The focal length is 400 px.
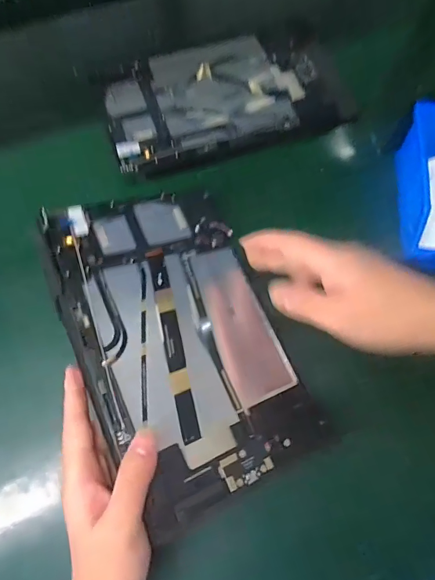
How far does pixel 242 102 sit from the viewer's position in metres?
0.44

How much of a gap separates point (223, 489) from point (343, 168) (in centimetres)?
32.3

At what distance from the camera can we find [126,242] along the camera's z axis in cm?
32.5

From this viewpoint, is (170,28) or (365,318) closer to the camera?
(365,318)

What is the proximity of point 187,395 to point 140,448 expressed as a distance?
0.05m

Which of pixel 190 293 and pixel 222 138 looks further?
pixel 222 138

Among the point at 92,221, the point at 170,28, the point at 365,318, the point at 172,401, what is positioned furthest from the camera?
the point at 170,28

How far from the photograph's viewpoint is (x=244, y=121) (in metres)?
0.43

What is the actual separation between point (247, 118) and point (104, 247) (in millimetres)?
225

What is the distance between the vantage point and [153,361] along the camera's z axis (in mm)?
291

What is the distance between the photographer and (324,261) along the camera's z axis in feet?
0.88

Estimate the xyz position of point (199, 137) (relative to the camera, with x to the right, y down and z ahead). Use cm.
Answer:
(-1.9, -15.8, 41.9)

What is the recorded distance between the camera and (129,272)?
1.030 ft

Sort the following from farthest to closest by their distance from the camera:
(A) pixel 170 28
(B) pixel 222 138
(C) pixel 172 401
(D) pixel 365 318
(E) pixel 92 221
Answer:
(A) pixel 170 28, (B) pixel 222 138, (E) pixel 92 221, (C) pixel 172 401, (D) pixel 365 318

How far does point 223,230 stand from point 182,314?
0.308ft

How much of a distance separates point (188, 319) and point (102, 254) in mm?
84

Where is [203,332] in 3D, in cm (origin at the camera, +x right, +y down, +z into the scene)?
(-1.1, 3.3, 31.0)

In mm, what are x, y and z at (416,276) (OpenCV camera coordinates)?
(129, -9, 260)

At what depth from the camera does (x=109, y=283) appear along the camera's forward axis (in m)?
0.30

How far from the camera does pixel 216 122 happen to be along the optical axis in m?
0.43

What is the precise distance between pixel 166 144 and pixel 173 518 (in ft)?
1.10

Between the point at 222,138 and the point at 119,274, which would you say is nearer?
the point at 119,274

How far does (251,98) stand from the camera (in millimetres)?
439
